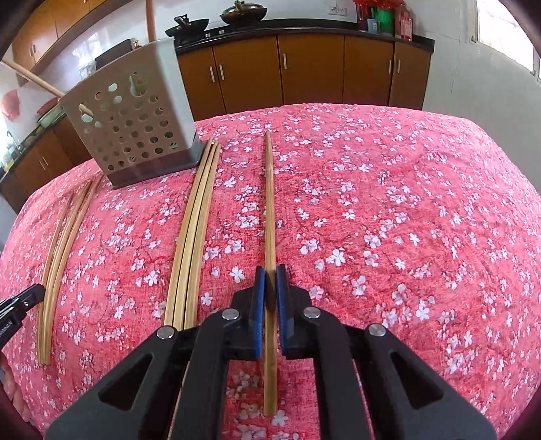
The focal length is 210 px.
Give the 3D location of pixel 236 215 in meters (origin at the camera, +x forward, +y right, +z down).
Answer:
(0.155, -0.025, -0.004)

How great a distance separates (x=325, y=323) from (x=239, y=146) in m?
0.20

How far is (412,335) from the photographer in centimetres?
8.5

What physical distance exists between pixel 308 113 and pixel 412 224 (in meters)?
0.20

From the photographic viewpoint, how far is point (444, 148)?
0.656ft

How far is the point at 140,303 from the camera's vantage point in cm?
11.4

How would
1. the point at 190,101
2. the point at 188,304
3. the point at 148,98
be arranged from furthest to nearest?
1. the point at 190,101
2. the point at 148,98
3. the point at 188,304

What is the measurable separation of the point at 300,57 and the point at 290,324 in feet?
4.23

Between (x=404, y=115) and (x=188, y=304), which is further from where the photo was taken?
(x=404, y=115)

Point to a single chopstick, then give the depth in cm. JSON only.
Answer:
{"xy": [269, 203], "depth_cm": 15.6}

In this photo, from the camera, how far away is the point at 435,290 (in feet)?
0.32

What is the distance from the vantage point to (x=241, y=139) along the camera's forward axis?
0.740 feet

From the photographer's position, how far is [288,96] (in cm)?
112.1

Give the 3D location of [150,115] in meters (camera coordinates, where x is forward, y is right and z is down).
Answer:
(0.149, -0.107, -0.094)

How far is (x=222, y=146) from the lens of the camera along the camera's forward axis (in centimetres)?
22.1

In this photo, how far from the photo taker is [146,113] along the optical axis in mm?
147

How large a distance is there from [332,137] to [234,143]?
110 mm

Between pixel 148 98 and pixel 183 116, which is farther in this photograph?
pixel 183 116
